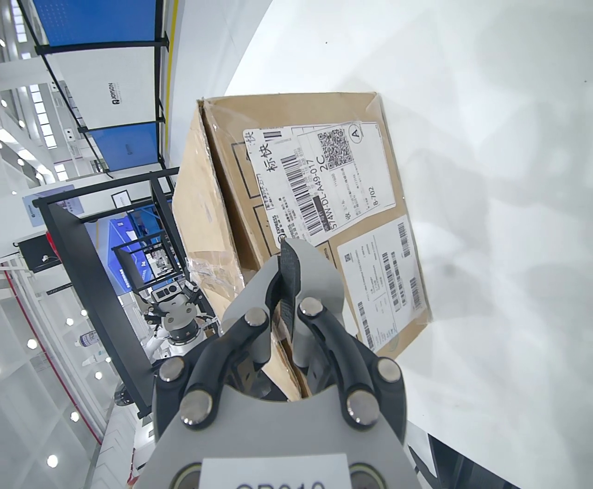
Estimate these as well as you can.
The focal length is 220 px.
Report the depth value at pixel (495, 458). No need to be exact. 0.22 metres
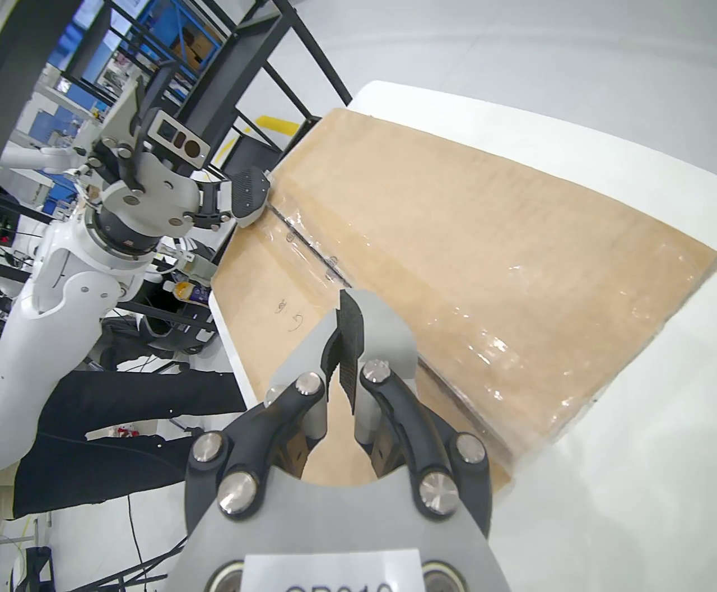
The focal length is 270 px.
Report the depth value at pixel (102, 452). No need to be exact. 0.60 metres
